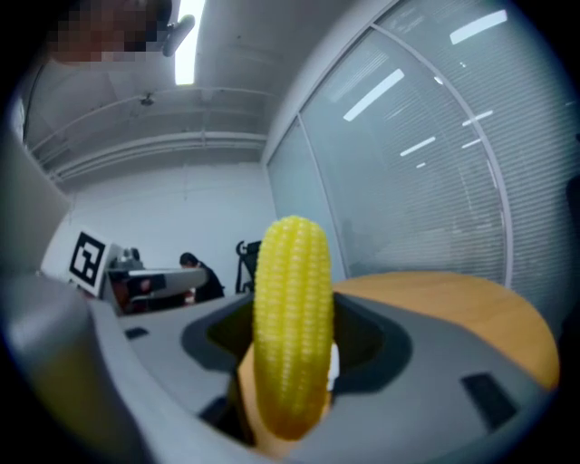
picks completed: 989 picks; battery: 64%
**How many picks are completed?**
989 picks

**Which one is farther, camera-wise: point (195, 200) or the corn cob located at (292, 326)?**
Point (195, 200)

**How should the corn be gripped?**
Gently, around its middle.

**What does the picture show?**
A gripper holds a yellow corn cob near a round wooden table in an office-like room with glass partitions.

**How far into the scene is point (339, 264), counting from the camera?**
1.2 metres

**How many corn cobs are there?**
There is one corn cob.

